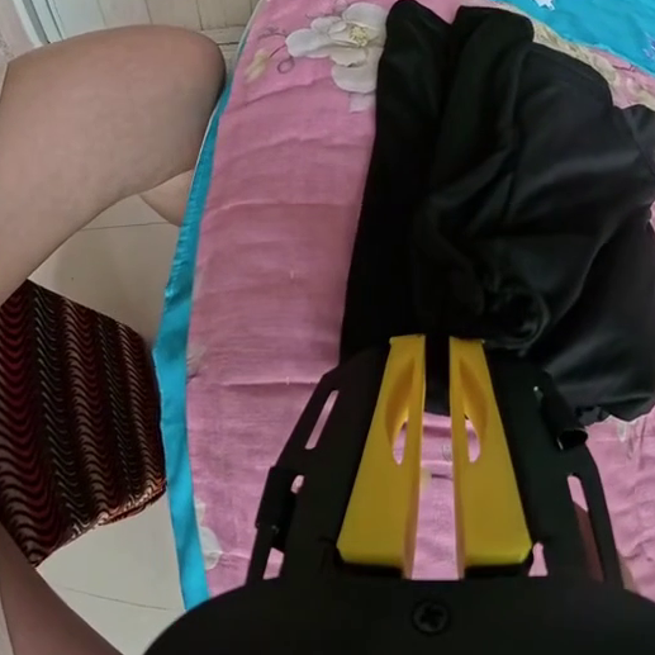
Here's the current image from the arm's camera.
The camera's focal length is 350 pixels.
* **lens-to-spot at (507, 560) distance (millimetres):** 50
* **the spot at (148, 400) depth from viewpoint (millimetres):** 804
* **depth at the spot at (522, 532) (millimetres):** 53
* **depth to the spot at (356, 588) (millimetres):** 48
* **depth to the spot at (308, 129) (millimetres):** 282
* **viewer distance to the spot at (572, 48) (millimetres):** 344
